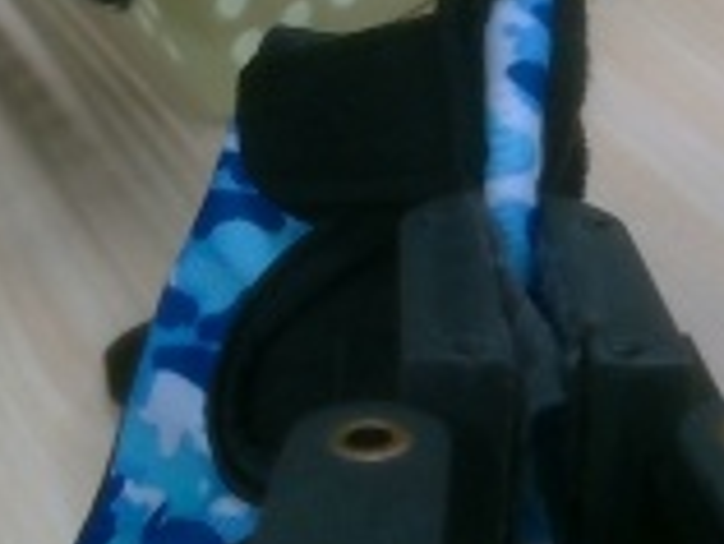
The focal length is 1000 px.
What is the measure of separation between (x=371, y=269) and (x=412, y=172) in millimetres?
12

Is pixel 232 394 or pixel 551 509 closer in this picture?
pixel 551 509

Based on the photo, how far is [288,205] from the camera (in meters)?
0.124

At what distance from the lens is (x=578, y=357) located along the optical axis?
81 mm

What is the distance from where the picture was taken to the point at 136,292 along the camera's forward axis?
0.239 meters

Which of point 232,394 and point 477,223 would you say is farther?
point 232,394

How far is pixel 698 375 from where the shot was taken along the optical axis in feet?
0.259

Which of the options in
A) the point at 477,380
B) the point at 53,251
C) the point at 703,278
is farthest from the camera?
the point at 53,251

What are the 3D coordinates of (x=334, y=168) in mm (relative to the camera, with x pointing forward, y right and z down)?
(118, -3, -12)

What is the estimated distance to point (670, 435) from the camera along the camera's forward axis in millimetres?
74

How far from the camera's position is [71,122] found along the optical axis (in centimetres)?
27.3

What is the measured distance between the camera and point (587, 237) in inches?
3.84

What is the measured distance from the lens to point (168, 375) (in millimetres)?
130

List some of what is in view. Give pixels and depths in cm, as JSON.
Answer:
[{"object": "blue camouflage glove", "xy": [504, 89], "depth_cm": 11.4}]

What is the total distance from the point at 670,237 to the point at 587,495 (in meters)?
0.156

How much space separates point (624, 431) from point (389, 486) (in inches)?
0.83

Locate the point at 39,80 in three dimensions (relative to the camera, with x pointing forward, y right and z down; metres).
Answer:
(0.284, -0.091, -0.054)

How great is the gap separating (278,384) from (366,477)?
5.1 centimetres
